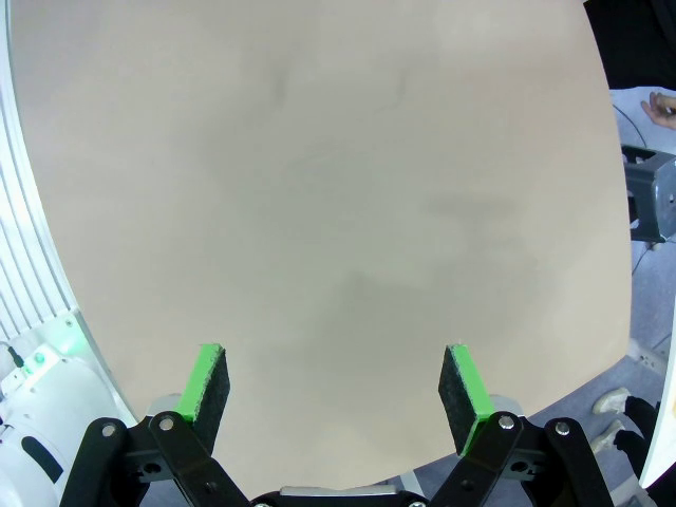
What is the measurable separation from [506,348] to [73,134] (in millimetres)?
465

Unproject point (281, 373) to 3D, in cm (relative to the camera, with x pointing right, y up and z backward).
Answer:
(-5.3, -10.2, -33.6)

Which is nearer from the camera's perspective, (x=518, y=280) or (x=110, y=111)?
(x=110, y=111)

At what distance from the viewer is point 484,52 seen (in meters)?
0.30

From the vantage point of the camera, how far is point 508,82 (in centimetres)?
30.5

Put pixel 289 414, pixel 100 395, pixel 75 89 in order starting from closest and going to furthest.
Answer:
pixel 75 89 → pixel 289 414 → pixel 100 395

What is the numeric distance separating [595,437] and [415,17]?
222.8cm

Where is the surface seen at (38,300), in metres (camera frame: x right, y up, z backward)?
(-0.416, -0.054, -0.410)

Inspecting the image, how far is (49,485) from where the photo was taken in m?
0.26

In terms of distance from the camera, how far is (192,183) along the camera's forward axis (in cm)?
28.7

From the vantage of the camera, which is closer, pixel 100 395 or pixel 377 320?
pixel 377 320

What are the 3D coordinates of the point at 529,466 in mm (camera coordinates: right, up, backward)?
(53, -57, -86)

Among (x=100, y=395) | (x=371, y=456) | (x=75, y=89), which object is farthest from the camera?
(x=100, y=395)

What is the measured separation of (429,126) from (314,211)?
0.402ft

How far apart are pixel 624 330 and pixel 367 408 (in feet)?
1.18

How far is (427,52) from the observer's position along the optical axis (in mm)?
289

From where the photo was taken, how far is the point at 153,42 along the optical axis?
0.25 m

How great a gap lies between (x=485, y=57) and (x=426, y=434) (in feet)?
1.26

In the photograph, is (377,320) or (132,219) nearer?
(132,219)

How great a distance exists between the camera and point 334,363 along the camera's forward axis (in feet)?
1.12

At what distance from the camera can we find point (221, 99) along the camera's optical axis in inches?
10.85

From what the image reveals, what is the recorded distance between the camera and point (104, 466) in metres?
0.07

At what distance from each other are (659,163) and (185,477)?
4.489ft
